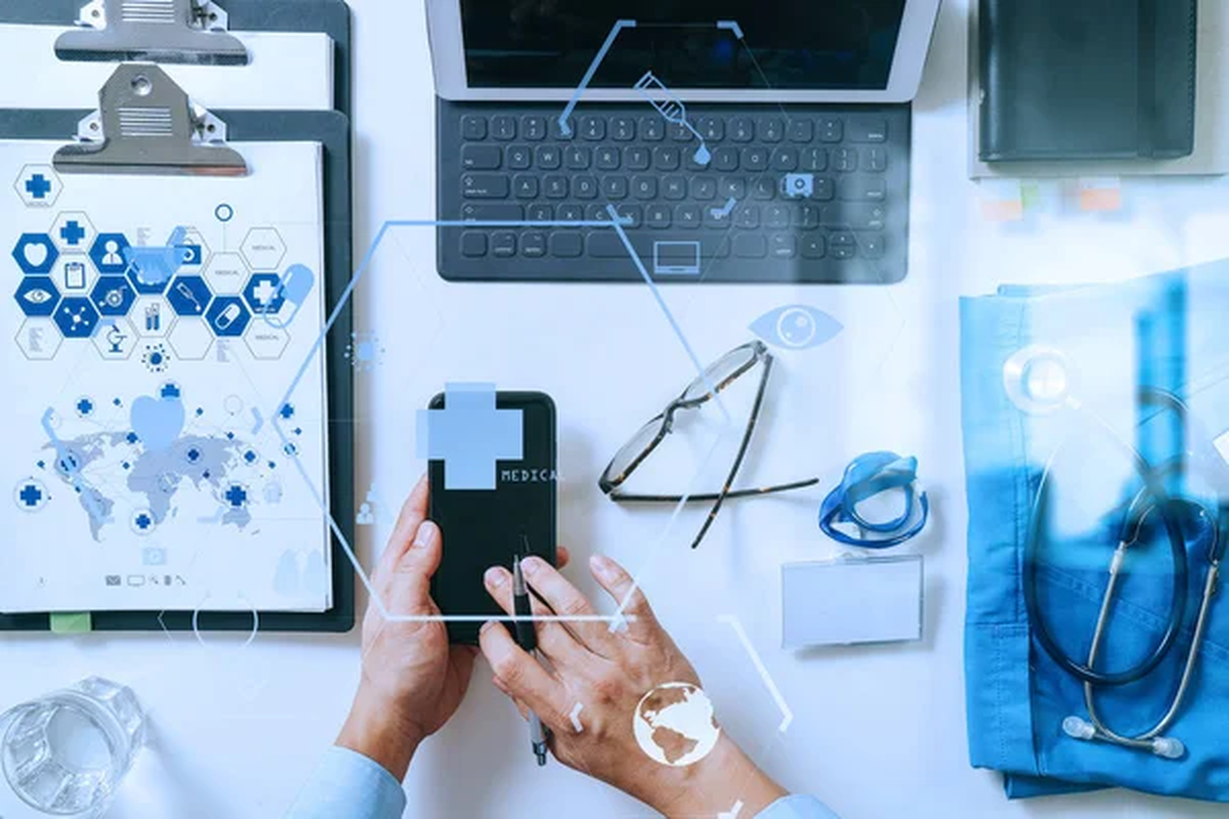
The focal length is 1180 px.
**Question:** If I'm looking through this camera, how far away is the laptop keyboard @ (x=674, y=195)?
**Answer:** Roughly 76.1 centimetres

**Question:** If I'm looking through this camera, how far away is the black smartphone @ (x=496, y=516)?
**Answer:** Roughly 74.4 centimetres

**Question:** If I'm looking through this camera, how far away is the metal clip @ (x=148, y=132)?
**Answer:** Roughly 73.6 centimetres

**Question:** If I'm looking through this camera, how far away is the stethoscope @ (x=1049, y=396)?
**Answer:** Roughly 76.1 centimetres

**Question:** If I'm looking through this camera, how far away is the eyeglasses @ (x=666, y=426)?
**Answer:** Roughly 76.6 centimetres

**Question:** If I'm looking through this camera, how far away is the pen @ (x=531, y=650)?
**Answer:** Roughly 74.1 centimetres

